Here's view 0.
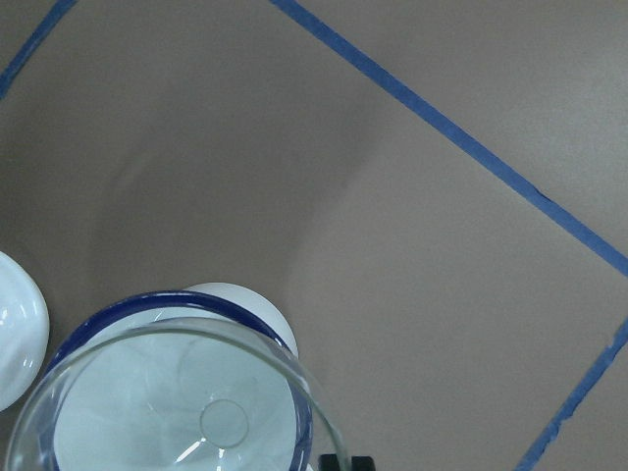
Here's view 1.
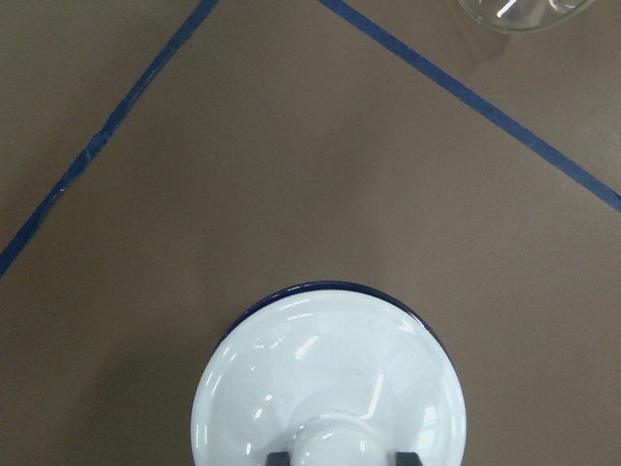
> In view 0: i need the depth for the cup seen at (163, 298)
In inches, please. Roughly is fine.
7 inches or so.
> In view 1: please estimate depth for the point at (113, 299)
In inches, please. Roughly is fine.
11 inches from the camera.
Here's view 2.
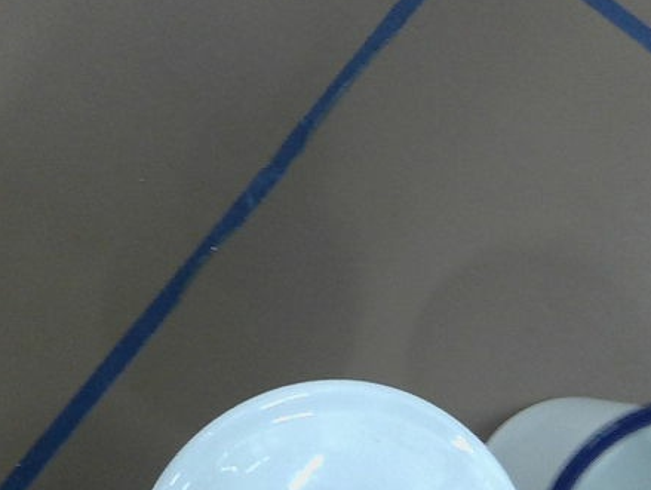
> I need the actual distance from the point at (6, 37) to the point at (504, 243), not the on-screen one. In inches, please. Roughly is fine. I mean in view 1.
The distance is about 14 inches.
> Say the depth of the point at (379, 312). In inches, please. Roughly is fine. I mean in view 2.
Its depth is about 13 inches.
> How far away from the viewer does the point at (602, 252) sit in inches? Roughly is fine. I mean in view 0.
Maybe 11 inches.
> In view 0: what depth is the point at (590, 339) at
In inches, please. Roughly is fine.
Depth: 11 inches.
